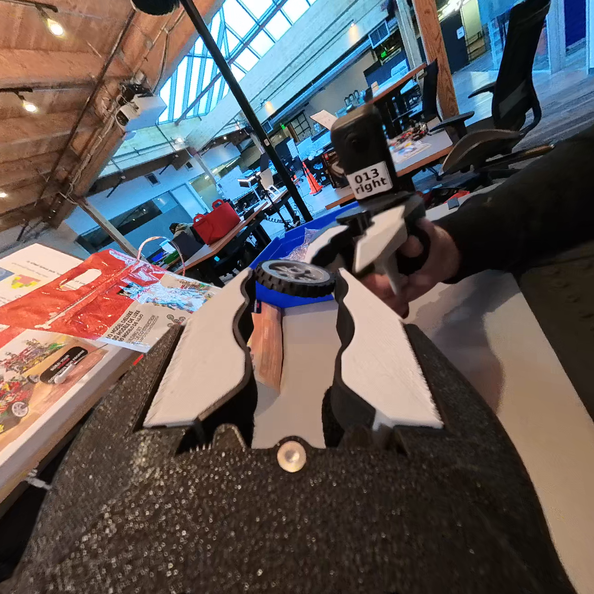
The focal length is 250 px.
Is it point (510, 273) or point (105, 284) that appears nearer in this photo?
point (510, 273)

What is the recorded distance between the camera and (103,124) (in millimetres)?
4203

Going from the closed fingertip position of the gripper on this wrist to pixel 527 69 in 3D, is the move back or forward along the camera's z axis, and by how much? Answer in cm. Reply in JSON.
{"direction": "forward", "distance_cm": 129.5}

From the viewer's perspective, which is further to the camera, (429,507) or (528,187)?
(528,187)

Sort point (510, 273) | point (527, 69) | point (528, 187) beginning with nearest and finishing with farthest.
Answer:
point (528, 187) < point (510, 273) < point (527, 69)

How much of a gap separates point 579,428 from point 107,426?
28.3 cm

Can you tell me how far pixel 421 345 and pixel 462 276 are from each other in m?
0.268

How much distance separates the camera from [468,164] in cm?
44.7

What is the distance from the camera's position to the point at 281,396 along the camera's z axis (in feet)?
1.184

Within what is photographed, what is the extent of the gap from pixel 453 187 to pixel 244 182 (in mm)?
2240

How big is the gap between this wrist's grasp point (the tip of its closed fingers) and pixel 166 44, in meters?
5.005

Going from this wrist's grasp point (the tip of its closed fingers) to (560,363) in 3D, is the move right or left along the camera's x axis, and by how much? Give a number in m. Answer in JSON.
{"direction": "right", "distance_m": 0.224}

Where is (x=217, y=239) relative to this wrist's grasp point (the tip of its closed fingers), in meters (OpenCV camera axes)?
(-0.851, -0.598, 2.500)

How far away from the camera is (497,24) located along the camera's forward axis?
154.80 inches

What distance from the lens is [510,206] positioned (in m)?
0.281

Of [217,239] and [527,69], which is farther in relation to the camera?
[217,239]

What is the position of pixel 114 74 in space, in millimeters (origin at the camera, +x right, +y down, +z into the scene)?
(-2585, -3144, 3520)

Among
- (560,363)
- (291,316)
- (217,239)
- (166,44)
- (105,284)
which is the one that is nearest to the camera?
(560,363)

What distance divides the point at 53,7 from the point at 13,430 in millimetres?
4367

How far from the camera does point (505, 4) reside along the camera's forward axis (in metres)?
3.624

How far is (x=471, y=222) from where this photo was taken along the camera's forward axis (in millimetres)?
282

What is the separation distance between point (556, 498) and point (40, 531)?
25.8 centimetres

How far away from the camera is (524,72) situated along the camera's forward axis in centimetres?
143.9

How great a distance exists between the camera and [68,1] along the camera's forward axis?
2610 millimetres

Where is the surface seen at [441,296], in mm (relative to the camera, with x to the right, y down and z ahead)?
(201, -1, 348)

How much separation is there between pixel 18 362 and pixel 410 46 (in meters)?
6.760

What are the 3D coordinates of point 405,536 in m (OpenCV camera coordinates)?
(0.018, 0.039, 0.041)
